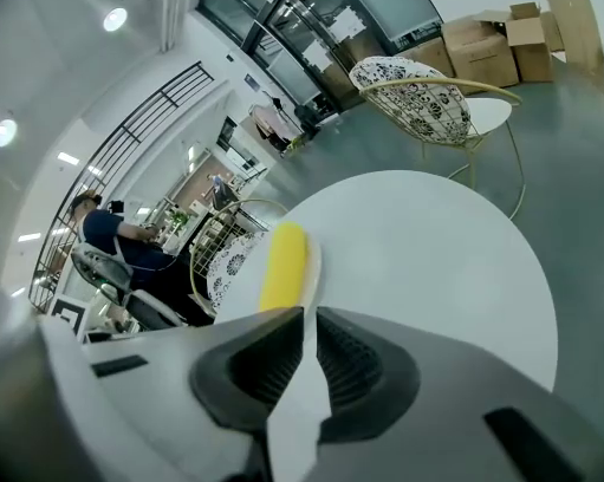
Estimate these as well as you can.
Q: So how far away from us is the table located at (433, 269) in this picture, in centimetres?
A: 14.1 centimetres
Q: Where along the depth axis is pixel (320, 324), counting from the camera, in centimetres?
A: 10.2 centimetres
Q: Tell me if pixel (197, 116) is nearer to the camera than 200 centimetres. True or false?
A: false
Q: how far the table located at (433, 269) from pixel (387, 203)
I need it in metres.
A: 0.111 metres
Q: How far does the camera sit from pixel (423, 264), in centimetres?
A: 15.1 centimetres
